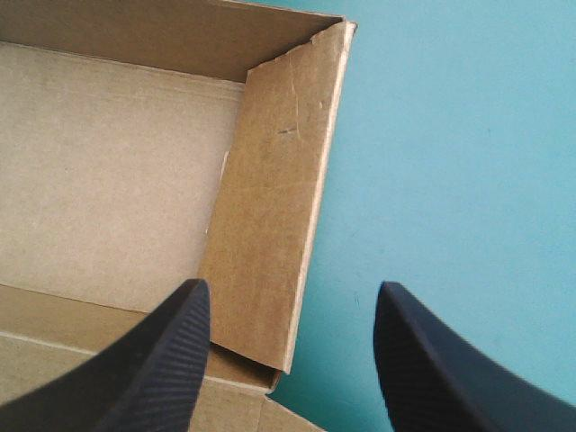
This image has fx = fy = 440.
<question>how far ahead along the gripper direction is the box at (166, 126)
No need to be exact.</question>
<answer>Roughly 23cm.</answer>
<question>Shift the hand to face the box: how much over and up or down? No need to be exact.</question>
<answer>9cm left; 0cm up.</answer>
